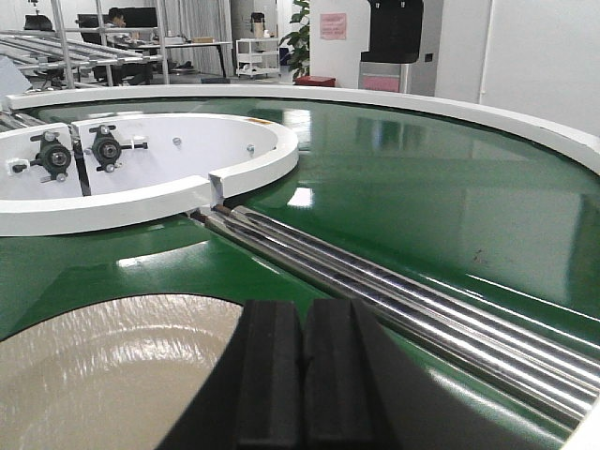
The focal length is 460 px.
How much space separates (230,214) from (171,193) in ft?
0.271

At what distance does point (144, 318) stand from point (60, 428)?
88mm

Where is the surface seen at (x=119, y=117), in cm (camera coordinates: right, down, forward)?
(-40.4, -20.9, 104.4)

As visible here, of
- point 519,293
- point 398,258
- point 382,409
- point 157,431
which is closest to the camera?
point 382,409

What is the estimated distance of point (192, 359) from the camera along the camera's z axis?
321 millimetres

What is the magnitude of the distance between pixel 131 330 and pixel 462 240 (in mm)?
384

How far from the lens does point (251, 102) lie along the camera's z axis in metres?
1.418

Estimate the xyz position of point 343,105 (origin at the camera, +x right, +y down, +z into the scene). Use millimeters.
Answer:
(128, -309, 1357)

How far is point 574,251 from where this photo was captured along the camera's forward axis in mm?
517

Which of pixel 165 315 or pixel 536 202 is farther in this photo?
pixel 536 202

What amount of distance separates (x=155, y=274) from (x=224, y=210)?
0.614 feet

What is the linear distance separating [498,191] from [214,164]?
2.026 feet

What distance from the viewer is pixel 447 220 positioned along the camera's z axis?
0.604m

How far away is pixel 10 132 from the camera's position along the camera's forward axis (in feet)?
3.000

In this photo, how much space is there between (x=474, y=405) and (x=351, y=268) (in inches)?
7.83

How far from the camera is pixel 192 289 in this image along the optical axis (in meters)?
0.453

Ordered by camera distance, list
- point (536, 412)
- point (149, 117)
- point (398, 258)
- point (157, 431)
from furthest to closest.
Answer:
point (149, 117), point (398, 258), point (536, 412), point (157, 431)

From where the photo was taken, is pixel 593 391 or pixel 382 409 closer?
pixel 382 409

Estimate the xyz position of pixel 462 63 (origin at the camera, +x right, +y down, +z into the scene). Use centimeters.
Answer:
(101.0, -91.9, 290.2)

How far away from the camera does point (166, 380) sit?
1.020 ft

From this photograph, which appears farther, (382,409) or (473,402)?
(473,402)

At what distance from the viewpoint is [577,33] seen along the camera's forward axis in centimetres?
250.2

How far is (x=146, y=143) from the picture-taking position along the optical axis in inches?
41.51
